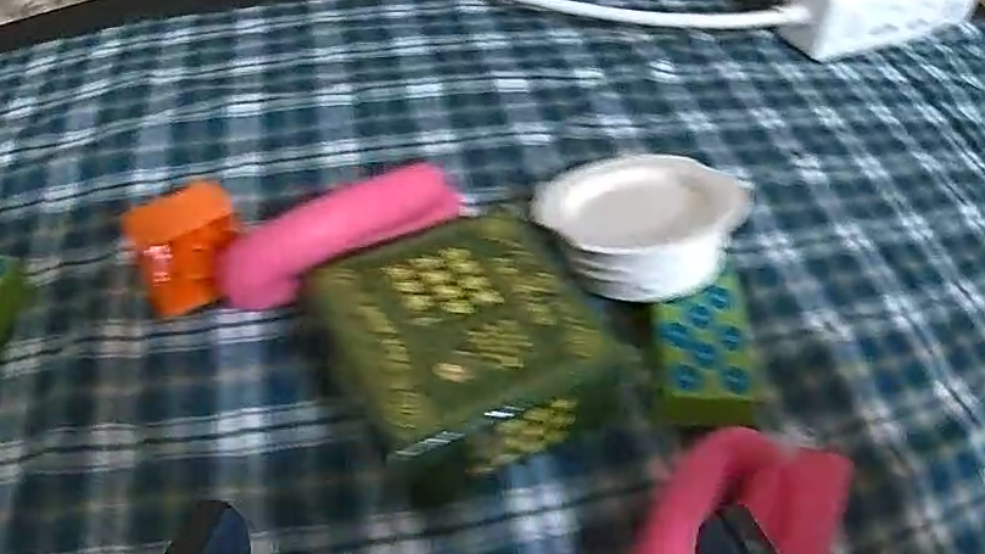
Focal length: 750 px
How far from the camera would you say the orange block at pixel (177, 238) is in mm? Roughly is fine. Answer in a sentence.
Its depth is about 208 mm.

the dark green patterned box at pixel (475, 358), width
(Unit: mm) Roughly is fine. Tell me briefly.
Roughly 66 mm.

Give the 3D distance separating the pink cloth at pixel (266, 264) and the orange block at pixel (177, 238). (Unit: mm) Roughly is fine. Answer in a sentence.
My estimate is 35 mm.

